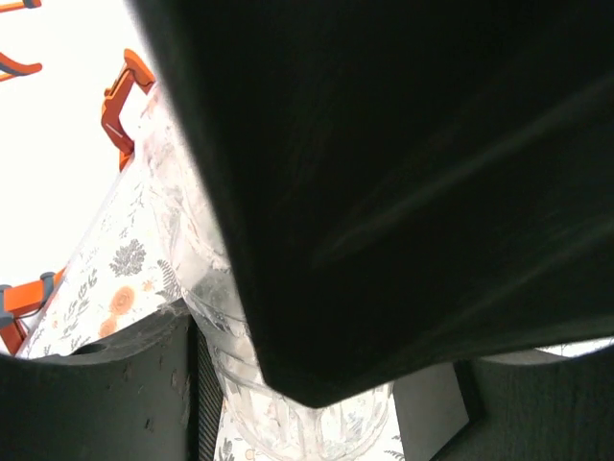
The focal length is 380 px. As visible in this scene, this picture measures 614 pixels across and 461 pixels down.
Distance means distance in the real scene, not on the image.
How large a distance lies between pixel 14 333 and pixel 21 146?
0.274 meters

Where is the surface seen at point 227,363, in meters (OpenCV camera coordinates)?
(-0.021, 0.037, 0.104)

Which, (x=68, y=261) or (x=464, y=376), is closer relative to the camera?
(x=464, y=376)

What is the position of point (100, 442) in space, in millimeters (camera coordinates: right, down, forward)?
(-30, 32, 56)

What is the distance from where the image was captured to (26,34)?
1.590 feet

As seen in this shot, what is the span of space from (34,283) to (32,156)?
191 millimetres

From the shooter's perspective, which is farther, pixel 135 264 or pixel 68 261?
pixel 68 261

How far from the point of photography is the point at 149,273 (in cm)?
50.3

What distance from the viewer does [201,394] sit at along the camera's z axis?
102 mm

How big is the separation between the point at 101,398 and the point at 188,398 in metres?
0.041

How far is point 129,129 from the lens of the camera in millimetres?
641

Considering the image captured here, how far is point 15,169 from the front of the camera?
1.667ft

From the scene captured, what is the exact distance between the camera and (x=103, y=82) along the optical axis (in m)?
0.582

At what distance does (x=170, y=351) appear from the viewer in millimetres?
81

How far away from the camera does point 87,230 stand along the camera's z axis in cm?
59.9

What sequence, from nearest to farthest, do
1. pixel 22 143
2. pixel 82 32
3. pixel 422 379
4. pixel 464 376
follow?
pixel 464 376 → pixel 422 379 → pixel 22 143 → pixel 82 32

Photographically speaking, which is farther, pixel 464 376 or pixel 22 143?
pixel 22 143

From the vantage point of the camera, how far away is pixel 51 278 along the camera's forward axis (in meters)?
0.580

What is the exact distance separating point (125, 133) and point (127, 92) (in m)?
0.066

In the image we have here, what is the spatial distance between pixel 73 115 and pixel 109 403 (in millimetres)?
622

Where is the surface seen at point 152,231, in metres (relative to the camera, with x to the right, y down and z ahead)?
(-0.214, 0.001, 0.530)

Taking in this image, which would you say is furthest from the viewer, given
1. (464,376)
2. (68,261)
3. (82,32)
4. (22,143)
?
(68,261)
